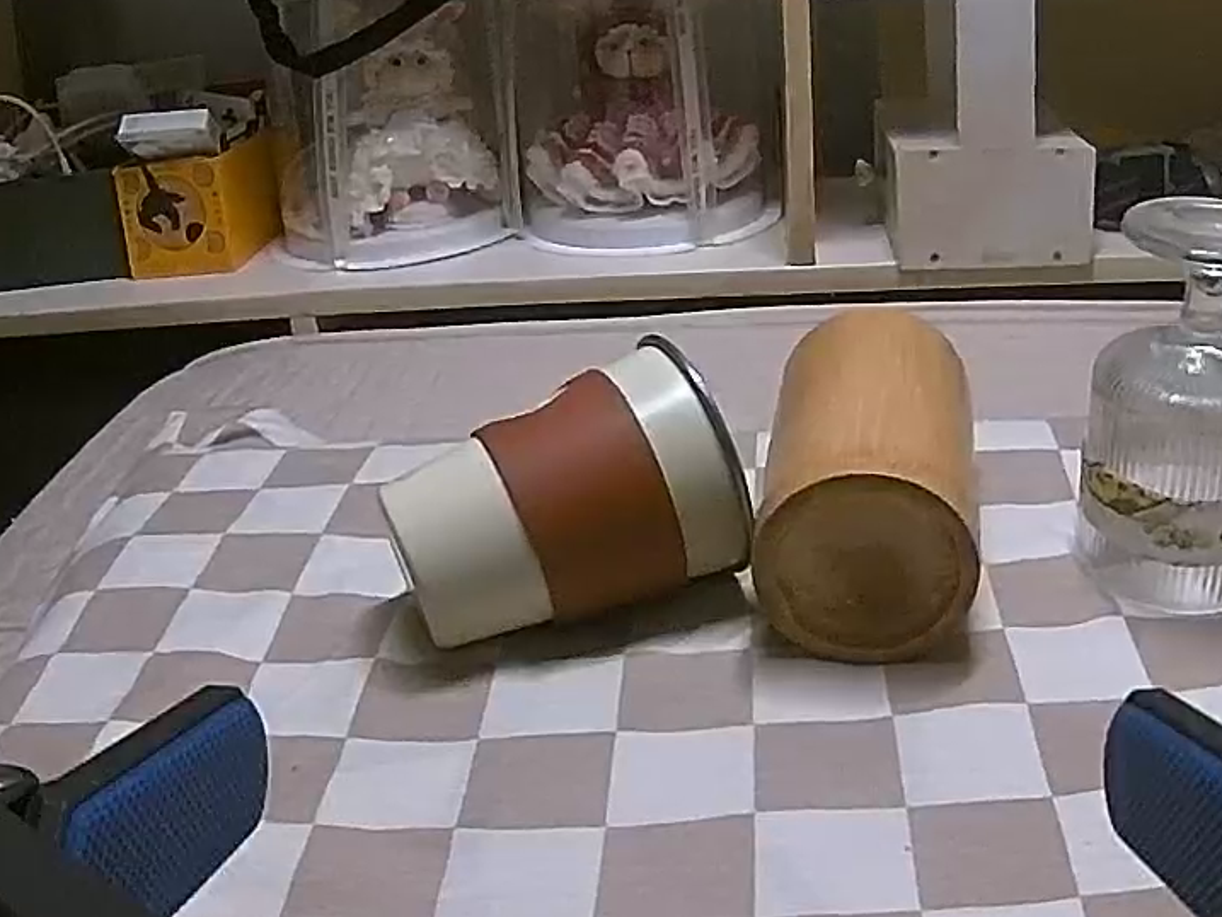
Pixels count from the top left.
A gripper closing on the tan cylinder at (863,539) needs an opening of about 63 millimetres.
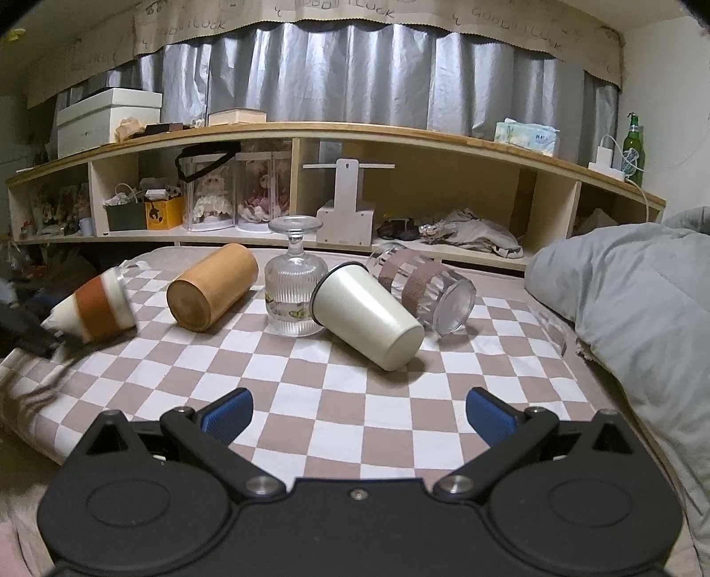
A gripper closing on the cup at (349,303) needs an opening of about 65 millimetres.
